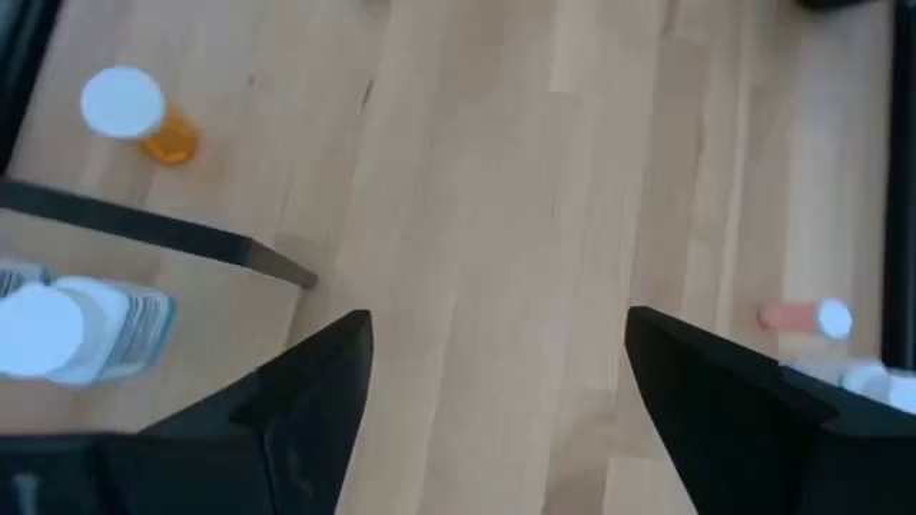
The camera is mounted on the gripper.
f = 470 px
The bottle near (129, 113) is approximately 1.5in in width.
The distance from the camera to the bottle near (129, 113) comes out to 11.0in.
